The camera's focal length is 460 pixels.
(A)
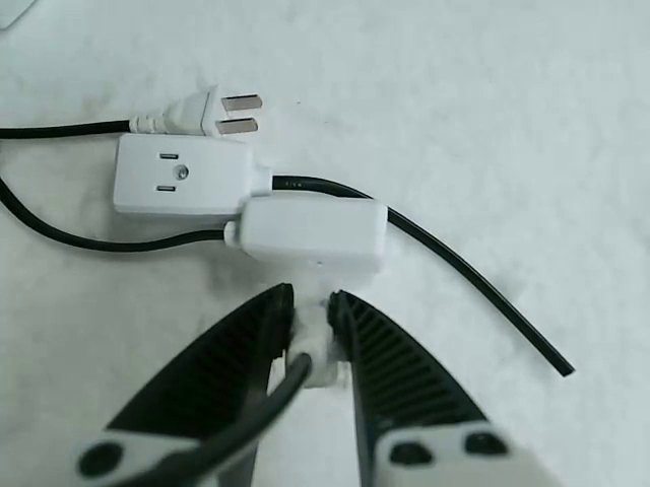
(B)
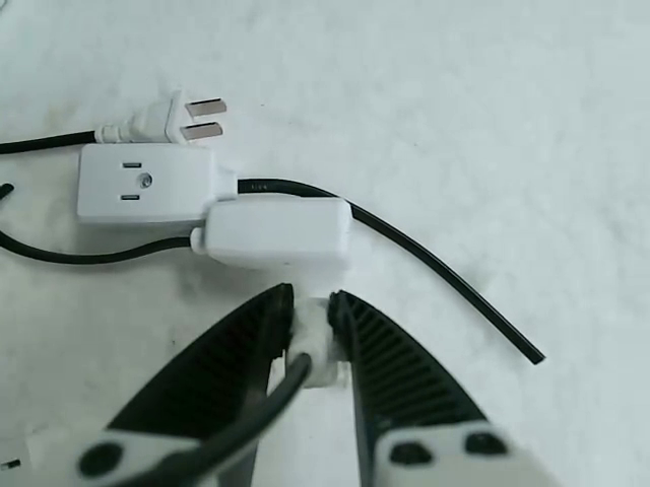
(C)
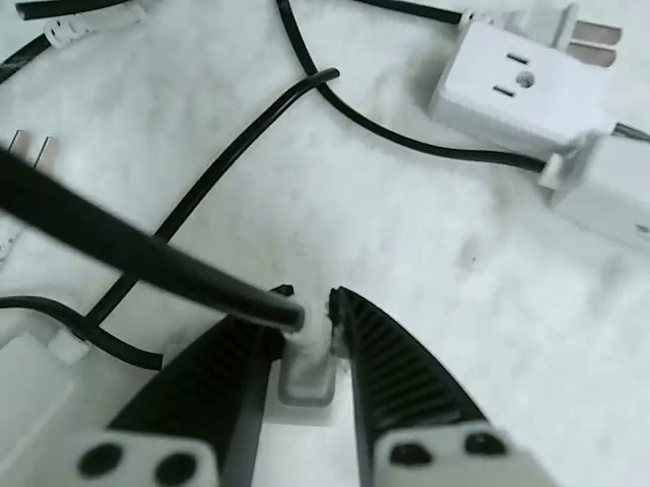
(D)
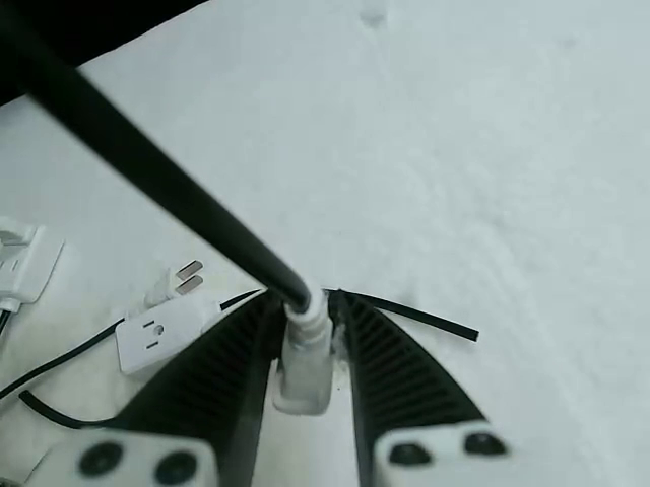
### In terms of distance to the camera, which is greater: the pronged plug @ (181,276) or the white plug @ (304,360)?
pronged plug

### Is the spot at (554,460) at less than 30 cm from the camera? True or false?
true

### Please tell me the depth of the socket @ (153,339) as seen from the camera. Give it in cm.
22.3

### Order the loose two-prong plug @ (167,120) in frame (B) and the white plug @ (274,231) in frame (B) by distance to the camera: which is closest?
white plug

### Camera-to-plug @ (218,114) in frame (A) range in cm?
17.9

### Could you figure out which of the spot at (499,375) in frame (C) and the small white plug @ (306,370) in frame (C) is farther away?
spot at (499,375) in frame (C)

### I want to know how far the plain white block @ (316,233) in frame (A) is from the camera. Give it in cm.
14.9

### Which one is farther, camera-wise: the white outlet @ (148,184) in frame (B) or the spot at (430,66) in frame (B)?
spot at (430,66) in frame (B)

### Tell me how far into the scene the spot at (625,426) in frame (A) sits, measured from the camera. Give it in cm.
16.1

